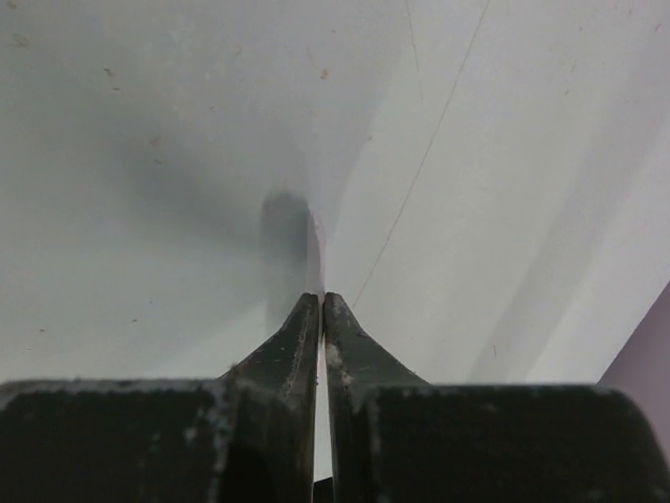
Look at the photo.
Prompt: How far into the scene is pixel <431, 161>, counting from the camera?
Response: That's 17 cm.

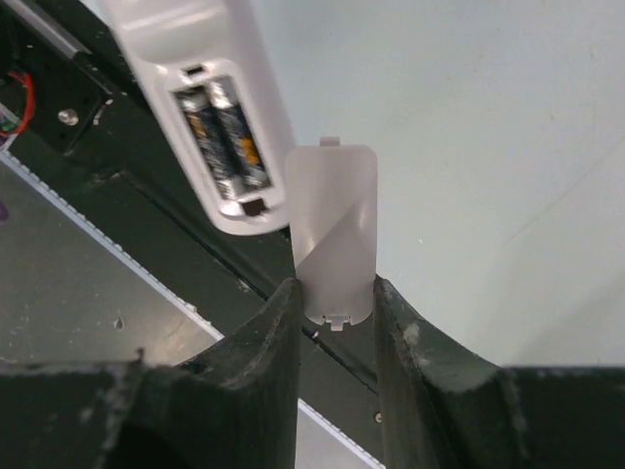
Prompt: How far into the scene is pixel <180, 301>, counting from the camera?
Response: That's 42 cm.

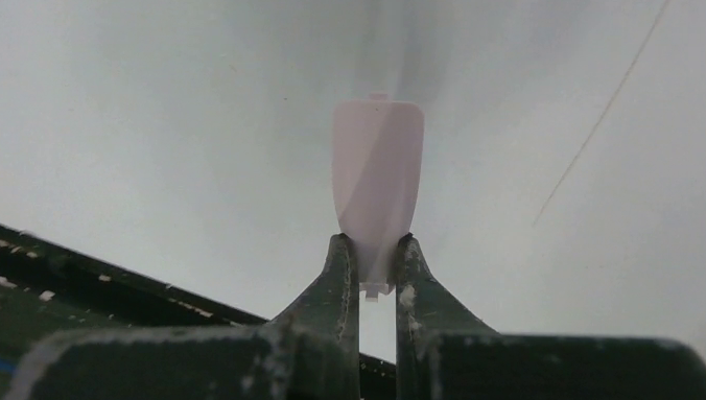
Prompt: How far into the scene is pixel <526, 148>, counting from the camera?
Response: That's 16 cm.

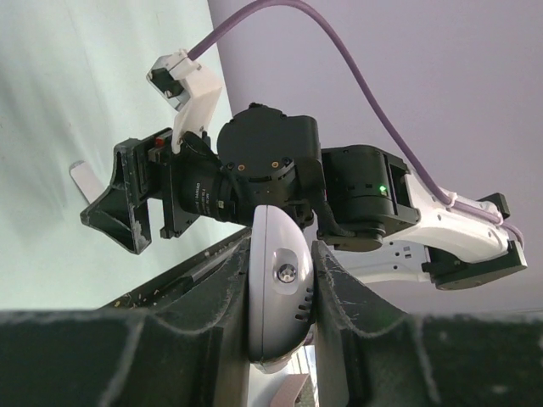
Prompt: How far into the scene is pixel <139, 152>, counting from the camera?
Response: That's 29 cm.

